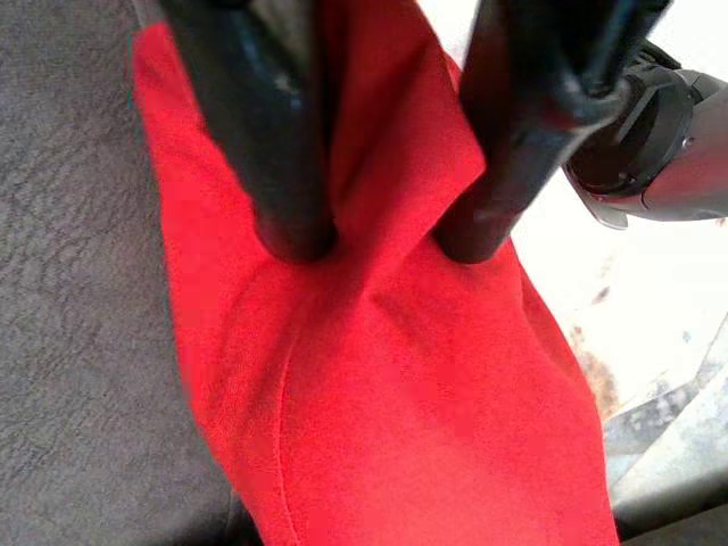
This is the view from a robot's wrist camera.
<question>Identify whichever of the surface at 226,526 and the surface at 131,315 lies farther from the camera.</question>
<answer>The surface at 226,526, by depth.</answer>
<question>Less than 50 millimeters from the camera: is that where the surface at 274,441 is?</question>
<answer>no</answer>
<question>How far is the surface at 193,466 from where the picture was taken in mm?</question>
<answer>It's roughly 168 millimeters from the lens.</answer>
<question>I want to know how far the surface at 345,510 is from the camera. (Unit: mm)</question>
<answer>That's 77 millimeters.</answer>
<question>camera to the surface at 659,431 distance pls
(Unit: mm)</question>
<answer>901 millimeters, roughly.</answer>
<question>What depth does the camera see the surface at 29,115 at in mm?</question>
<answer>It's roughly 116 millimeters from the lens.</answer>
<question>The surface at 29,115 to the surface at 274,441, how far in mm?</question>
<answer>They're about 107 millimeters apart.</answer>
